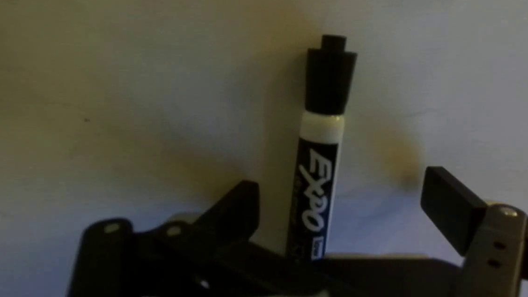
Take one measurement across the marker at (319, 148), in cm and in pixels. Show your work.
Physical size ≈ 1.6 cm
Edge pixels: (298, 145), (339, 151)
Size in the image = √((339 − 298)² + (151 − 145)²) = 41 px
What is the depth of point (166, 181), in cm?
13.8
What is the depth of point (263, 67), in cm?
13.3
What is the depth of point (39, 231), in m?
0.133
